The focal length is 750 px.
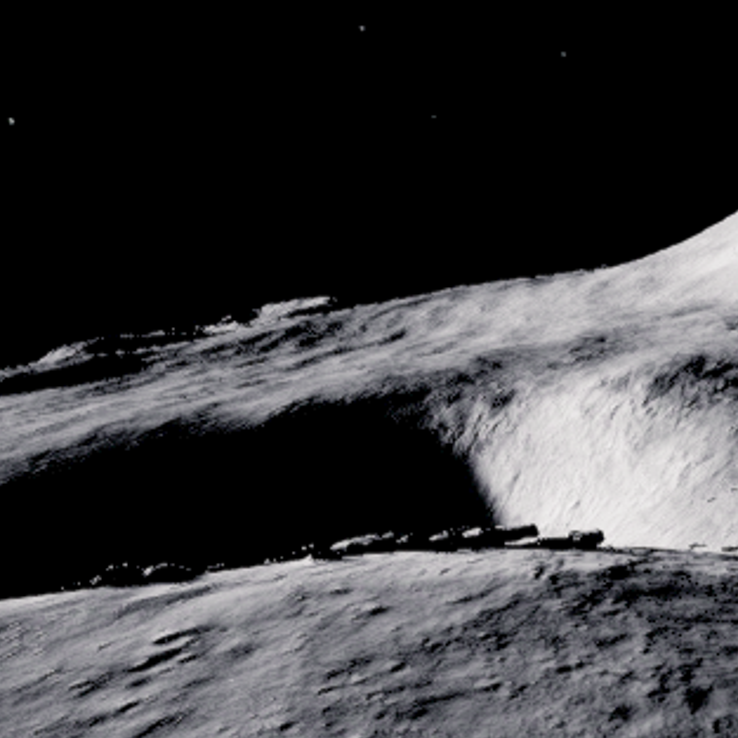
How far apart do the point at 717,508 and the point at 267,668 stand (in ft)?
182

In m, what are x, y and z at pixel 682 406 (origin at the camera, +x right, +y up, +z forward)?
(27.77, -3.56, 77.11)

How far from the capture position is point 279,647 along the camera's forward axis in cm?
1441

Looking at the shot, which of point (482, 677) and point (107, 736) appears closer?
point (107, 736)

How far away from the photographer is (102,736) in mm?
11519

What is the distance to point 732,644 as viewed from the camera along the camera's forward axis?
46.8 feet

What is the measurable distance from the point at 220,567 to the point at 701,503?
50.5 meters

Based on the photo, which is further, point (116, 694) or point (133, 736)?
point (116, 694)

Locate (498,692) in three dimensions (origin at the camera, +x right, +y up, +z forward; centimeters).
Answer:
(183, -501, 1242)

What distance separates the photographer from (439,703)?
12075 mm

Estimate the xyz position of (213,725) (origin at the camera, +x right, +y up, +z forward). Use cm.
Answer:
(-251, -558, 1165)

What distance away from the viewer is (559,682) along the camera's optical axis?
41.6ft

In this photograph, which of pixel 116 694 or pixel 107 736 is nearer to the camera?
pixel 107 736

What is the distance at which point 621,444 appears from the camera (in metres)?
77.0

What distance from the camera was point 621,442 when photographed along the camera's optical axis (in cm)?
7729

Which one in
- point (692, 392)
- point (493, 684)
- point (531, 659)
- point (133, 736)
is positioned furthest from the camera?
point (692, 392)

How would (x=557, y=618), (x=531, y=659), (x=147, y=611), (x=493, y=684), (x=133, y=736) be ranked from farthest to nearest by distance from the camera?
1. (x=147, y=611)
2. (x=557, y=618)
3. (x=531, y=659)
4. (x=493, y=684)
5. (x=133, y=736)

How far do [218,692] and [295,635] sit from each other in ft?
7.97

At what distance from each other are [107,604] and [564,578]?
35.4 feet

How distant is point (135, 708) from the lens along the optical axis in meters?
12.4

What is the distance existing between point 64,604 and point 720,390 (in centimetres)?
7021

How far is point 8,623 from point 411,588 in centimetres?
974

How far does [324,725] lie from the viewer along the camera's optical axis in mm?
11495
